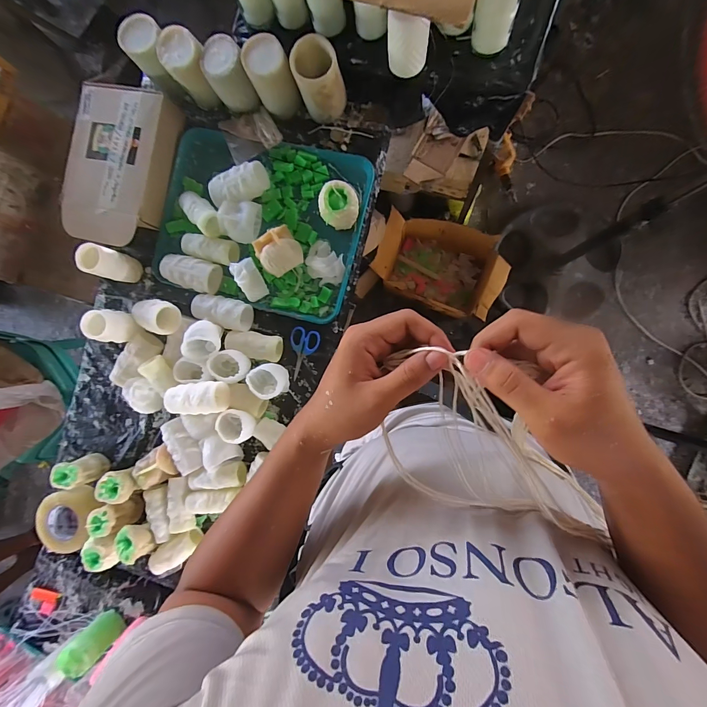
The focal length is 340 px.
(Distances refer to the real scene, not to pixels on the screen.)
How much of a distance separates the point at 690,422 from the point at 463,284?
0.922 metres

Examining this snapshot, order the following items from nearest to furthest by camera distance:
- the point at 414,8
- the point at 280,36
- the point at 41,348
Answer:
1. the point at 414,8
2. the point at 280,36
3. the point at 41,348

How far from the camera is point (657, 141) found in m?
1.169

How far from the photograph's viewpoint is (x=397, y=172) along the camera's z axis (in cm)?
103.0

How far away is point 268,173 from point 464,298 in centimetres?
85.2

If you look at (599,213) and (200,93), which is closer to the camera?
(200,93)

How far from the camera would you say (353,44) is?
662 mm

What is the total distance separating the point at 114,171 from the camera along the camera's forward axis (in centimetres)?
71.1

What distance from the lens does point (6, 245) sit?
1.034 metres

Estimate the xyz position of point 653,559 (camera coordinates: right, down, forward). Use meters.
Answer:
(0.214, 0.147, 0.245)

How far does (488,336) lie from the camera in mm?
237

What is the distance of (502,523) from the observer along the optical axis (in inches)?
10.60

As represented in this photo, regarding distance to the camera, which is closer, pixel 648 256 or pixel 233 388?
pixel 233 388

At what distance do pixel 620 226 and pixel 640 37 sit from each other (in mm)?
942

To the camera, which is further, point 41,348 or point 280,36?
point 41,348

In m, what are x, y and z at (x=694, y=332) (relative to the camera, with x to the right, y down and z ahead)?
(1.187, -0.073, 1.195)

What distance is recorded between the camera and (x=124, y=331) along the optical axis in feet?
2.352

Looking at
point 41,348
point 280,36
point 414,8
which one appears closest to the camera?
point 414,8

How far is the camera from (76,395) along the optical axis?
0.785 m

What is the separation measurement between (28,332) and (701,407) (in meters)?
2.868

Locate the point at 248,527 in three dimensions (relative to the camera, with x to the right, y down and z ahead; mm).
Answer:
(-97, 159, 315)

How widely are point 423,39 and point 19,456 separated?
4.987 ft

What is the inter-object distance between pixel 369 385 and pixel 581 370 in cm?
13.7
